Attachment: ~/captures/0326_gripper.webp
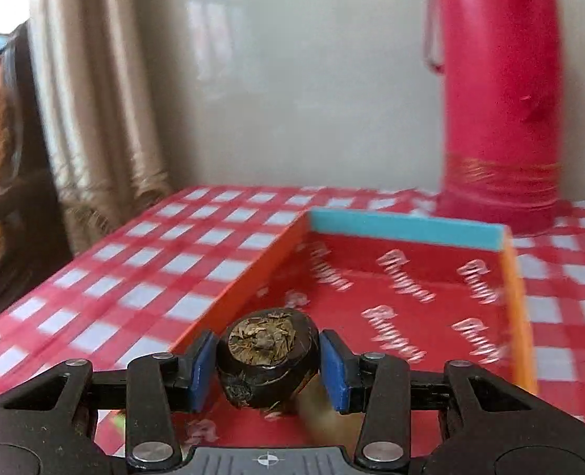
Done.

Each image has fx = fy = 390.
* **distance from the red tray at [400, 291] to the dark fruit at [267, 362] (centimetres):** 20.9
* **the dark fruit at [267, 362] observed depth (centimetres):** 12.3
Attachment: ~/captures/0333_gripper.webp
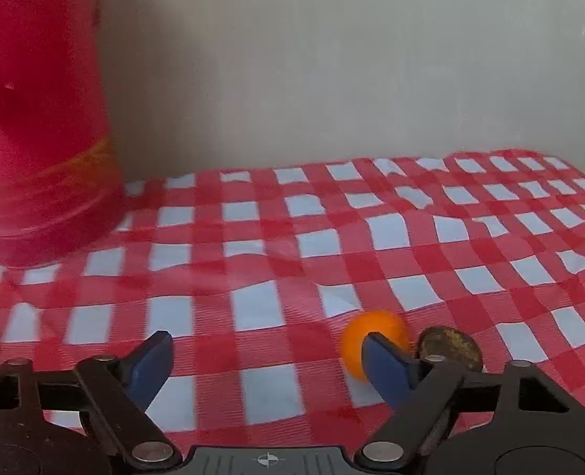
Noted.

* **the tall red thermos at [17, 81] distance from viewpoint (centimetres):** 20.0
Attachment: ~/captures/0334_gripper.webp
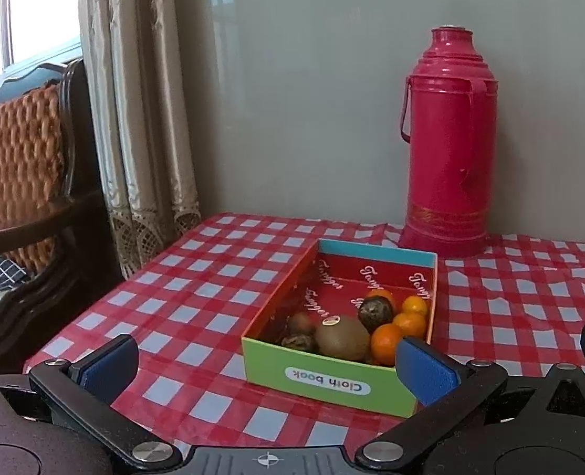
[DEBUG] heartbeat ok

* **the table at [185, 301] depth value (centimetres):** 51.6
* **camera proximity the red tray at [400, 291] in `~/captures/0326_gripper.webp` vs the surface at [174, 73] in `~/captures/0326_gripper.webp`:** red tray at [400, 291] in `~/captures/0326_gripper.webp`
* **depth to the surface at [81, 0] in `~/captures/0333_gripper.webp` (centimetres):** 22.5
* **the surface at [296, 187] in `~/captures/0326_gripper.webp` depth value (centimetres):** 57.6
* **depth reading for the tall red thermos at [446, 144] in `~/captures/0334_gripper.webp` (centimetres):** 54.3
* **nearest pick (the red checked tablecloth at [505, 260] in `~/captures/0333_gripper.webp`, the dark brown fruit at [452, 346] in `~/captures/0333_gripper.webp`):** dark brown fruit
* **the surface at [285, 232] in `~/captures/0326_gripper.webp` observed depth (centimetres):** 29.8
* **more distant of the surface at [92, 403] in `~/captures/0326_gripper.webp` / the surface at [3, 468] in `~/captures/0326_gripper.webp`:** surface at [92, 403] in `~/captures/0326_gripper.webp`
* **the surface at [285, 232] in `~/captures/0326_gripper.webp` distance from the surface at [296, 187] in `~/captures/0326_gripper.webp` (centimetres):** 28.7
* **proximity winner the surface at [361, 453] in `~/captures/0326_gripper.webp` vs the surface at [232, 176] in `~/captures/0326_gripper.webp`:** surface at [361, 453] in `~/captures/0326_gripper.webp`
